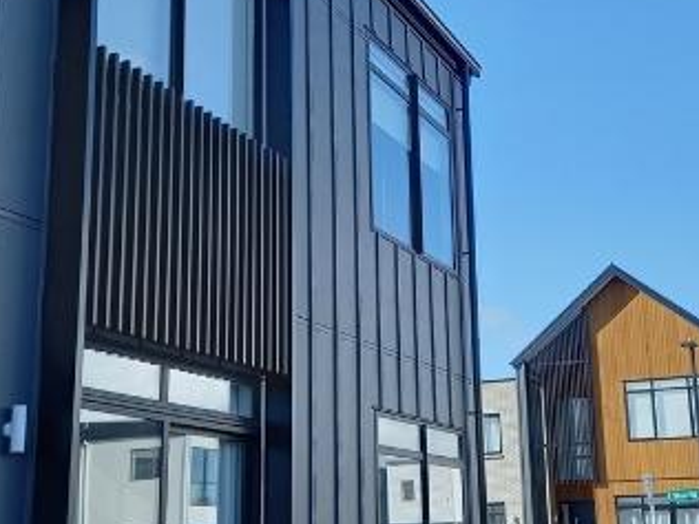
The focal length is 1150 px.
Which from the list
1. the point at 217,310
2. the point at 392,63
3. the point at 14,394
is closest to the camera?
the point at 14,394

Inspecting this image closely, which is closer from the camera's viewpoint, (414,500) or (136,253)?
(136,253)

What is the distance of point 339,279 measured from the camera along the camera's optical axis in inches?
377

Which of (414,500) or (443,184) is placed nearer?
(414,500)

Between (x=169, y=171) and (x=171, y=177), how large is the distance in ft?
0.14

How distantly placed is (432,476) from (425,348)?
125cm

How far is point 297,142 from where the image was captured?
909 centimetres

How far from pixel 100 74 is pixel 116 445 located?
6.95 ft

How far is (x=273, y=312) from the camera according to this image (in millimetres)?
8259

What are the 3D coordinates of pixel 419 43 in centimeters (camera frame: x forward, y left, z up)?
(1246, -76, 238)

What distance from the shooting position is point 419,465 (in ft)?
35.4

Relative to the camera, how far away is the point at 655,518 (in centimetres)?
3370

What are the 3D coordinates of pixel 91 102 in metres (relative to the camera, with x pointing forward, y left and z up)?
(6.35, 1.40, 0.87)

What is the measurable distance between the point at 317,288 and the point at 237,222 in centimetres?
140

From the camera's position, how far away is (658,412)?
34.4 m

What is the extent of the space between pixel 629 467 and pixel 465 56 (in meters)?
23.5

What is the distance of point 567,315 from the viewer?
117 feet

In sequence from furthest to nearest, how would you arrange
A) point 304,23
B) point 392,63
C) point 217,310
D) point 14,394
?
point 392,63, point 304,23, point 217,310, point 14,394

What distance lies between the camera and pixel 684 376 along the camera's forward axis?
34202mm

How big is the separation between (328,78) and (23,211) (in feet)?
14.3

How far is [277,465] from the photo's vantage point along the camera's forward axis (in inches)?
324

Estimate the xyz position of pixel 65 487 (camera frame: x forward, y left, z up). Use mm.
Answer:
(5676, 1385, -1102)

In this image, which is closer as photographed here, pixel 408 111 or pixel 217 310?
pixel 217 310
